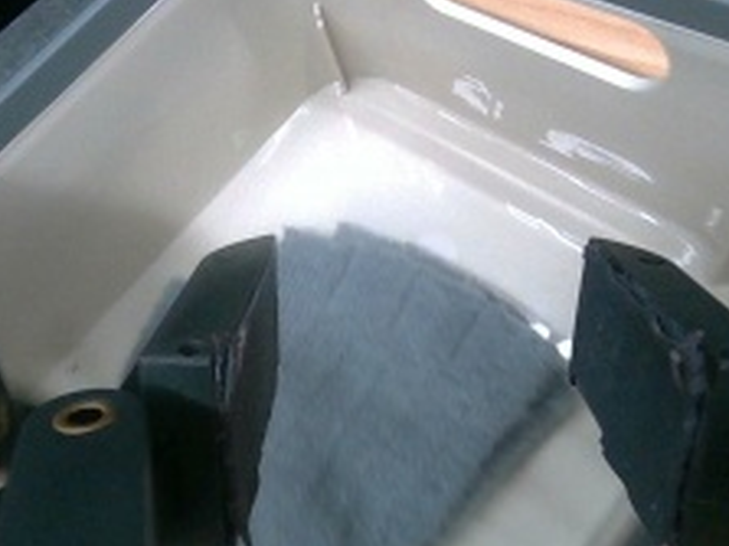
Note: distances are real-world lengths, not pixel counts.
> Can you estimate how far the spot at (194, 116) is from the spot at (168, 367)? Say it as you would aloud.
nineteen centimetres
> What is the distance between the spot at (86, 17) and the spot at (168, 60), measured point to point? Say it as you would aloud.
three centimetres
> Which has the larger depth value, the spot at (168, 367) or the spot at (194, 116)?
the spot at (194, 116)
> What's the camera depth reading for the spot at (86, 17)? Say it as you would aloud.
twenty-one centimetres
